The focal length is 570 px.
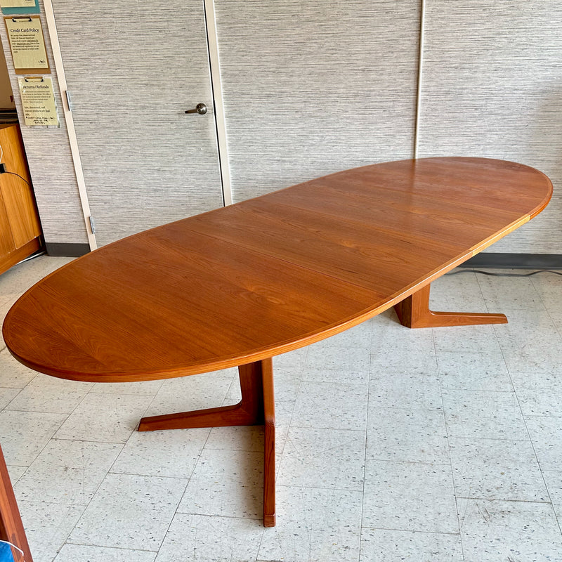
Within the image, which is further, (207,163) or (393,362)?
(207,163)

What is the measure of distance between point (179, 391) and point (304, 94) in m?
1.82

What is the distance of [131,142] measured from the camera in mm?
3518

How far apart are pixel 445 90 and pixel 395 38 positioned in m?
0.39

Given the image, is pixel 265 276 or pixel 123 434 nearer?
pixel 265 276

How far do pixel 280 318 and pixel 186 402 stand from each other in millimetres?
1144

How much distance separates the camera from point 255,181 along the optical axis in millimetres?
3504

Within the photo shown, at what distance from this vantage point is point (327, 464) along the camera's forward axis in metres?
1.98

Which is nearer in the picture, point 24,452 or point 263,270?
point 263,270

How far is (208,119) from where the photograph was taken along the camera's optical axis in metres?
3.39

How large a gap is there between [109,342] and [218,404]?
1.08 m

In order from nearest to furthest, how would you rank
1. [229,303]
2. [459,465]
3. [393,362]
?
[229,303] → [459,465] → [393,362]

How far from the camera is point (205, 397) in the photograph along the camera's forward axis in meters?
2.40

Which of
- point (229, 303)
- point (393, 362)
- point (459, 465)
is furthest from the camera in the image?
point (393, 362)

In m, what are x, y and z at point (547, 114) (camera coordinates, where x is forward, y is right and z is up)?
(3.09, 1.45, 0.91)

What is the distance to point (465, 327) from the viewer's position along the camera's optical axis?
9.30 ft

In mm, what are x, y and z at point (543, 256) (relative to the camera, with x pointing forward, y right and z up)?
(3381, 1559, 148)

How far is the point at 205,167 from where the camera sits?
138 inches

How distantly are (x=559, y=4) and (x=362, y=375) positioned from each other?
6.97 feet

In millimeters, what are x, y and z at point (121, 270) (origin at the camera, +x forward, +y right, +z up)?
(1743, -490, 33)

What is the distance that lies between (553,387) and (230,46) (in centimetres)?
242

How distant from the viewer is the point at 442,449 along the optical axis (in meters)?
2.03

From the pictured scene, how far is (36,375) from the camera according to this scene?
2627mm
